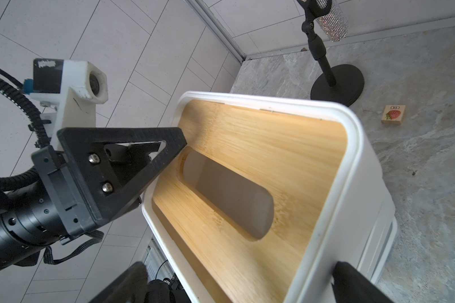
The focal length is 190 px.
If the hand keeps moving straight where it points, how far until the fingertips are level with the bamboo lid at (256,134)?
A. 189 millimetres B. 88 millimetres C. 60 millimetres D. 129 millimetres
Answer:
C. 60 millimetres
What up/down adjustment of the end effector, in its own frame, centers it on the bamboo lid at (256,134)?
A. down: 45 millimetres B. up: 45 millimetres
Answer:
B. up: 45 millimetres
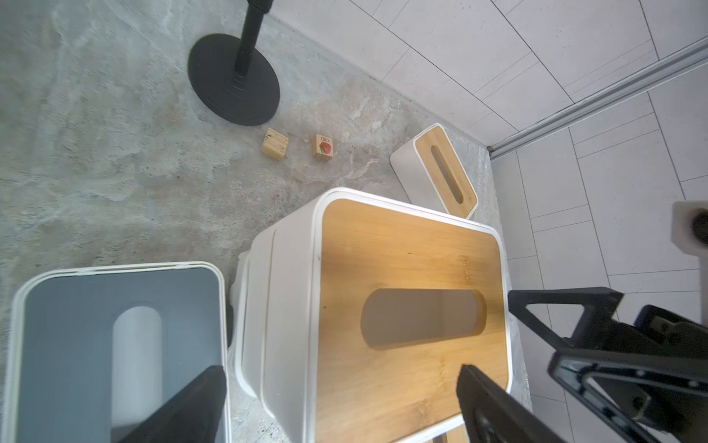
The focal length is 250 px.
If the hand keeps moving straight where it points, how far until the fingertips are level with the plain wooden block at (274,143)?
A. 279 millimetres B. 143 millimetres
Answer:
A. 279 millimetres
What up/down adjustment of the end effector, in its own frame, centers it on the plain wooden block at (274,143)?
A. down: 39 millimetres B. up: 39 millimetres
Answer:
B. up: 39 millimetres
